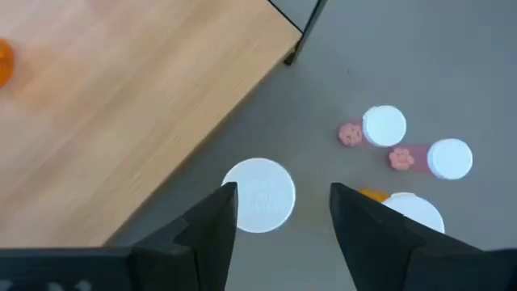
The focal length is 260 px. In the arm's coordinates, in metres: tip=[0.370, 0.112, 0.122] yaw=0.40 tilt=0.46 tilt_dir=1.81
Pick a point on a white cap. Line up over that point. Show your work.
White cap: pixel (266, 191)
Going straight down, the gripper lands at: (270, 187)
Error right in the image ≈ -0.002 m
Error up in the image ≈ -0.002 m
Image right, in the arm's axes = (cos(yaw), sin(yaw)) = (cos(0.40), sin(0.40)) = (0.921, 0.389)
Image up, in the arm's axes = (-sin(yaw), cos(yaw)) = (-0.389, 0.921)
Move = error right * image right + error up * image up = -0.002 * (0.921, 0.389) + (-0.002) * (-0.389, 0.921) = (-0.001, -0.003) m
Target = tip + move = (0.370, 0.112) + (-0.001, -0.003) = (0.369, 0.109) m
Length of the move = sqrt((-0.001)^2 + (-0.003)^2) = 0.003 m
Already lined up (within 0.02 m)? 0.003 < 0.02, so yes
